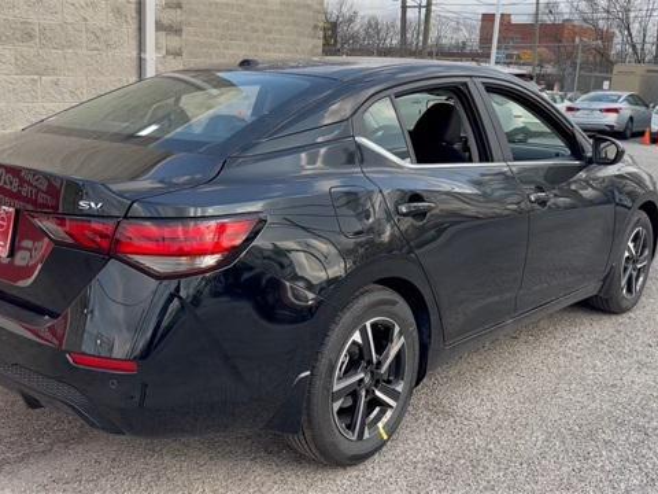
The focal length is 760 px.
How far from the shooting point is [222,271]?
8.08ft

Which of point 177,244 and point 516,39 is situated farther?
point 516,39

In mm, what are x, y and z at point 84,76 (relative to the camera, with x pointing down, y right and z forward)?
(-1641, -2351, 7174)

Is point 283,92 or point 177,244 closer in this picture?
point 177,244

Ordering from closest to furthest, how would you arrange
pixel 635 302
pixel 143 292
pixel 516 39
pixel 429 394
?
pixel 143 292 < pixel 429 394 < pixel 635 302 < pixel 516 39

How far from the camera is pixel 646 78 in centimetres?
3688

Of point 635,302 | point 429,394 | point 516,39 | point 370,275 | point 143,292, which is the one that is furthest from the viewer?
point 516,39

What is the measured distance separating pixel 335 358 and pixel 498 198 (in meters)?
1.31

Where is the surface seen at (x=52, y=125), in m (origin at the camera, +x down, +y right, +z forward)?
(-0.54, -1.24, 3.34)

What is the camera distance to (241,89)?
3313mm

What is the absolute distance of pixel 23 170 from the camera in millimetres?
2606

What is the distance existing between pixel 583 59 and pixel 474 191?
52.9 m

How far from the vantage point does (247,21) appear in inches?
422

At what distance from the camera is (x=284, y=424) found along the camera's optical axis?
2783 millimetres

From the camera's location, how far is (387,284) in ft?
10.4

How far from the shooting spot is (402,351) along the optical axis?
3267mm

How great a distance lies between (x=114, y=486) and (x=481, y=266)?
1.90 metres

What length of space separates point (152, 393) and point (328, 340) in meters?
0.70

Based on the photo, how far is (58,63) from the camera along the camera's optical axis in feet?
22.7

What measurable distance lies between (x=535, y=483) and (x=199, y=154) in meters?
1.87

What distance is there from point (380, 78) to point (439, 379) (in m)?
1.67

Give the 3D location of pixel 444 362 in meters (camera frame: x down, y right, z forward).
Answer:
(0.54, 0.54, 3.58)

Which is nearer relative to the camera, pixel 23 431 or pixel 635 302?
pixel 23 431
